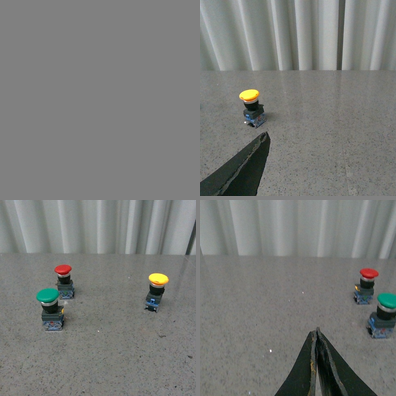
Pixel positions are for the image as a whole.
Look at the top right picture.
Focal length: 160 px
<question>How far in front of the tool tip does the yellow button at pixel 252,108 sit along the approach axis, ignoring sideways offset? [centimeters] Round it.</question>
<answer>20 cm</answer>
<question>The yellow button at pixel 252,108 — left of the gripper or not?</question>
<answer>Yes</answer>
